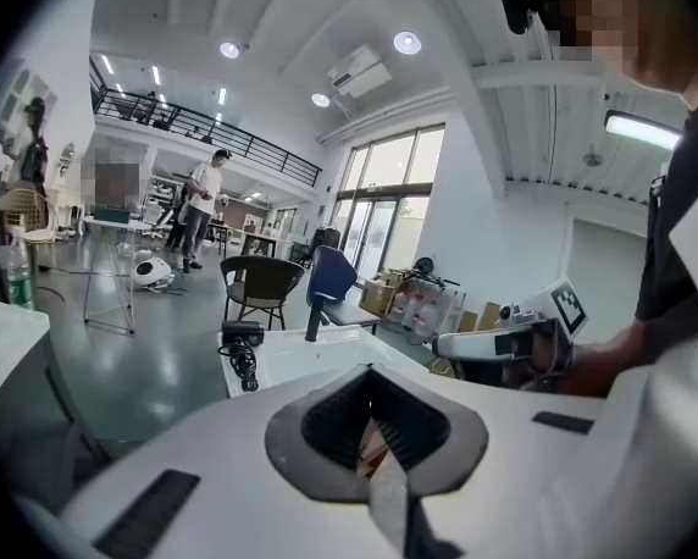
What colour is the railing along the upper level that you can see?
The railing is black.
Could you check if pixel (272, 292) is closer to the camera than 2.5 meters?
yes
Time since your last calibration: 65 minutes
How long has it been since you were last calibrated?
It has been 65 minutes since the last calibration.
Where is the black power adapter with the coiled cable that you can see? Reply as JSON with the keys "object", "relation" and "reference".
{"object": "black power adapter", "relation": "on", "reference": "white table"}
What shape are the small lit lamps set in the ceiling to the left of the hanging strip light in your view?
Round
Please verify whether the lens is less than 0.2 meters from the spot at (242, 335).
no
Quick one: depth of pixel (233, 303), in m? Round it. Number only.
1.8
